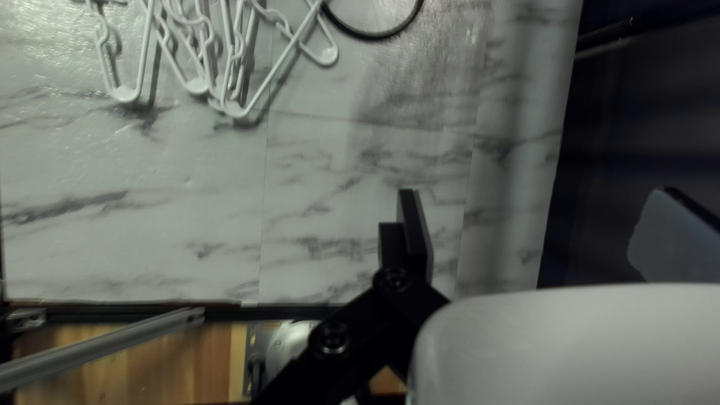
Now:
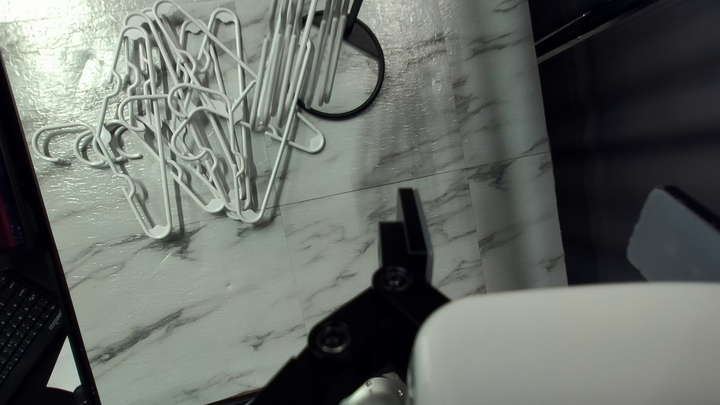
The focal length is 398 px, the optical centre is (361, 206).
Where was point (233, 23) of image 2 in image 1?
out of view
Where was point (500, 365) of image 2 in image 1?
on the gripper
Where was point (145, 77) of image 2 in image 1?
out of view
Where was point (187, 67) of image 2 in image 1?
out of view
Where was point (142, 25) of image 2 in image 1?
out of view
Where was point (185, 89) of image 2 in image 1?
out of view
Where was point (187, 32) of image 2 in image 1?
out of view
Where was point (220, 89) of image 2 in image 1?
out of view
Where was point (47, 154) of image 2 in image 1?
out of view
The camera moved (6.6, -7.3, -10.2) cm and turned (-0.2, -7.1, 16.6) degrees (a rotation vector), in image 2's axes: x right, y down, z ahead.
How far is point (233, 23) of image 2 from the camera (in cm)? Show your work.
Match in image 1: out of view, so can't triangulate
Depth by eye ≈ 57.7 cm
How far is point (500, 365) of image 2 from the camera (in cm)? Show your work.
Match in image 1: it moves with the camera, so can't triangulate
Depth by eye ≈ 6.5 cm
